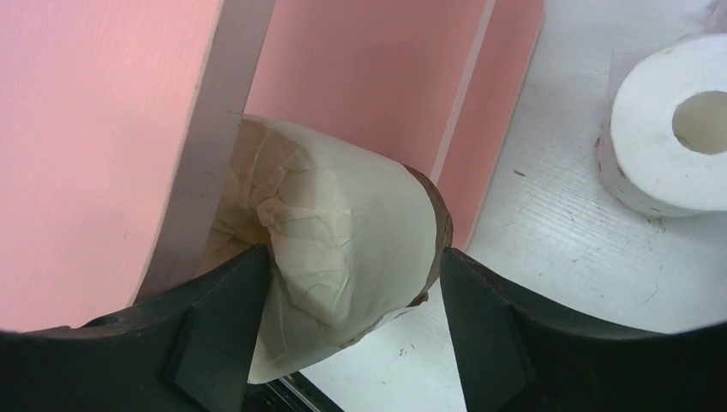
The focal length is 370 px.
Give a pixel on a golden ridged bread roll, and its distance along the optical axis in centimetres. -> I can't answer that: there isn't a golden ridged bread roll in the photo.
What distance separates the spot at pixel (482, 154) from the camera, in centimetres? -> The camera is 37.7 cm from the spot at pixel (482, 154).
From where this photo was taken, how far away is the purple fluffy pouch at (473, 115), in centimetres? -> There isn't a purple fluffy pouch in this view.
Camera distance of the cream roll at (343, 249), in centimetres? -> Looks like 12.3 cm.
